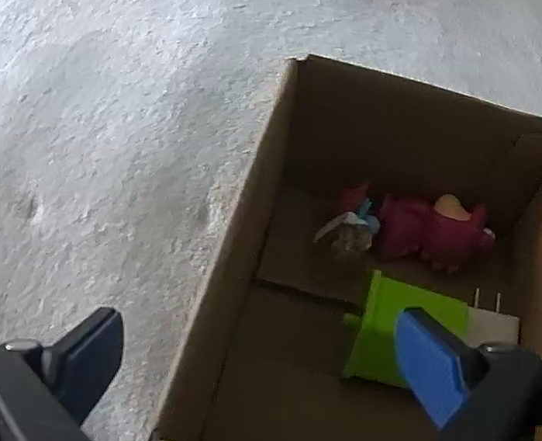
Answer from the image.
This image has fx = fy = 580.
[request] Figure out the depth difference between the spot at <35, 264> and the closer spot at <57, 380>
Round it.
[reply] ~22 cm.
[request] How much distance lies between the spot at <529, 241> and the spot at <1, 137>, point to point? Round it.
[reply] ~36 cm.
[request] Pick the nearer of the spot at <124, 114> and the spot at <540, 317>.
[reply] The spot at <540, 317>.
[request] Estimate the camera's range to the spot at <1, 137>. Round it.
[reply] ~39 cm.
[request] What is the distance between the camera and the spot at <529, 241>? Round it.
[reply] ~30 cm.
